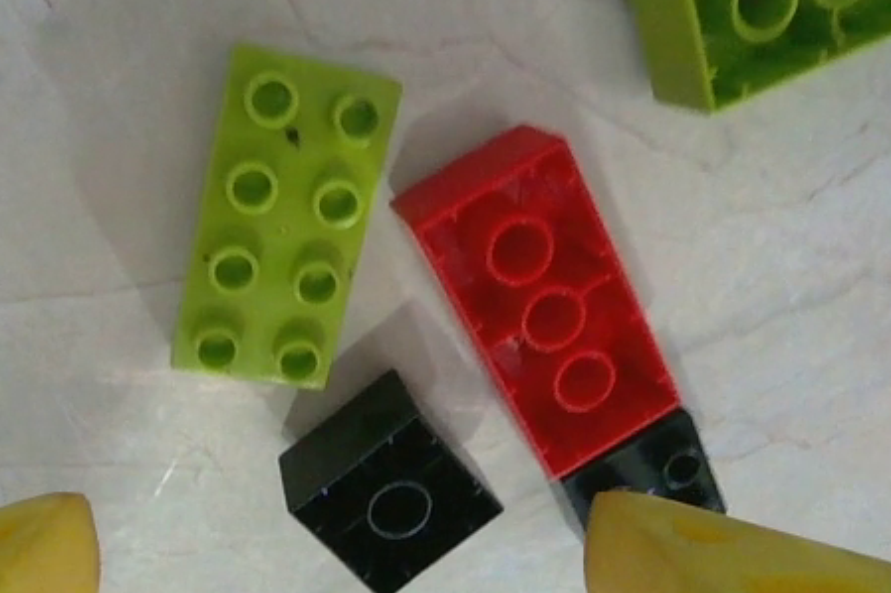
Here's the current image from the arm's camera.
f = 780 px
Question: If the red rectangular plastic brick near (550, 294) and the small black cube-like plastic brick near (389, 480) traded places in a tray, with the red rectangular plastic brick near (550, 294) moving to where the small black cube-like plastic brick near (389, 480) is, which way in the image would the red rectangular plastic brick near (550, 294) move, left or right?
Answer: left

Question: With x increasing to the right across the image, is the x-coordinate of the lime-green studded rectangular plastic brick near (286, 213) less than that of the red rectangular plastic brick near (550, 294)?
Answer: yes

